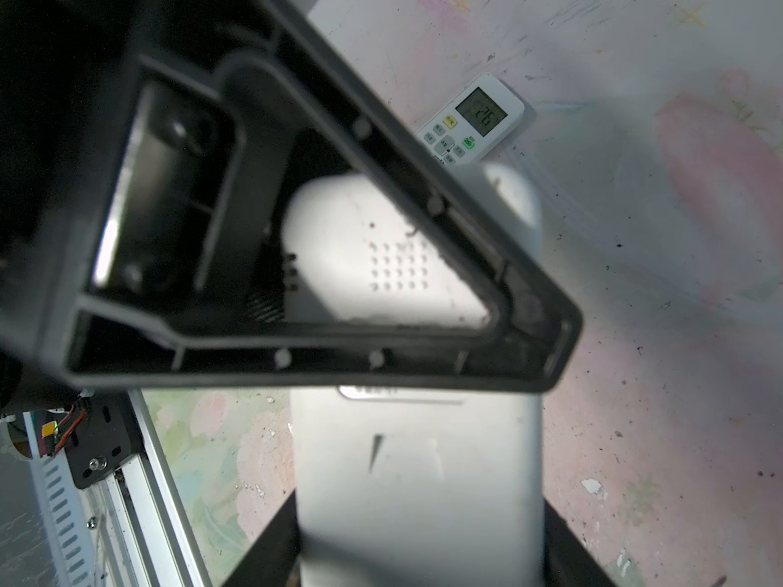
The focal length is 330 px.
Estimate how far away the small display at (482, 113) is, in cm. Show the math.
Real span ≈ 3.6 cm
Opposite edges: (467, 97), (495, 126)
Span in pixels = sqrt((495 - 467)^2 + (126 - 97)^2) = 40 px
Distance = focal length * real span / span in pixels = 330 * 3.6 / 40 = 29.7 cm
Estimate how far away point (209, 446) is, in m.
0.303
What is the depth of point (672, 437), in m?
0.238
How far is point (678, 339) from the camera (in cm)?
24.7
